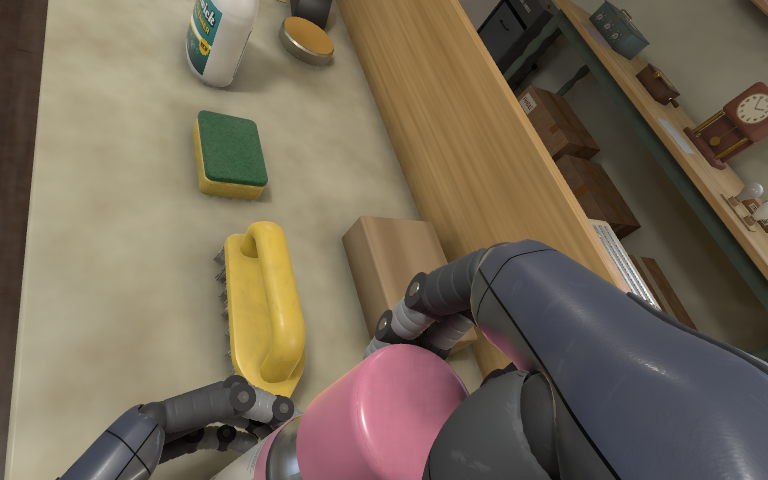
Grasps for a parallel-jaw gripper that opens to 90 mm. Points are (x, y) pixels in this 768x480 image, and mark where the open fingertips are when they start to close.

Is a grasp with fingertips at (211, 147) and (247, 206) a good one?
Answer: No

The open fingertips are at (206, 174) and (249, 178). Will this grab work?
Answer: No

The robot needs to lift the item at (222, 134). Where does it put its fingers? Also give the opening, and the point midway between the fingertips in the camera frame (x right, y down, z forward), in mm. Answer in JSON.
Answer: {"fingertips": [[188, 175], [266, 191]], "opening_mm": 83, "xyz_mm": [-167, -60, 487]}

